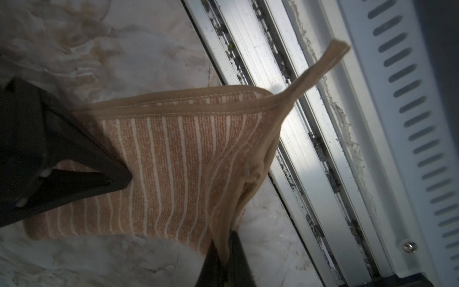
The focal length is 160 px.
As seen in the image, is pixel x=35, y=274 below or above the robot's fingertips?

below

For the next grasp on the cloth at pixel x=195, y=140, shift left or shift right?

left

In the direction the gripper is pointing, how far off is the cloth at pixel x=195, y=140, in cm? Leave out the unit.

5.5

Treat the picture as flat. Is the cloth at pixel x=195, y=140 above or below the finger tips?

above

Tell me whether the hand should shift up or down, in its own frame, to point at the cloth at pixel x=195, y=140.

up

